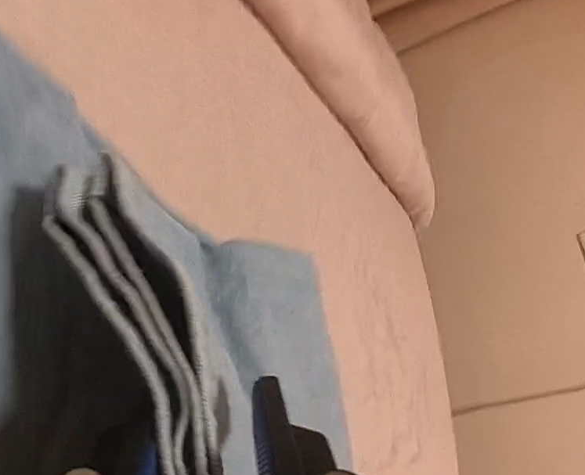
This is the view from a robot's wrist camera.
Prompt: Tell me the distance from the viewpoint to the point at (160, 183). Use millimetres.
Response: 224 millimetres

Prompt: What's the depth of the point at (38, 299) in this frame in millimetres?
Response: 127 millimetres

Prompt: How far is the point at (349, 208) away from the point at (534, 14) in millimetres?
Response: 1165 millimetres

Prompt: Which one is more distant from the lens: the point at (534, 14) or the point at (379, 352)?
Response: the point at (534, 14)

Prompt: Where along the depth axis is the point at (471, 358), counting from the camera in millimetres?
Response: 1094 millimetres

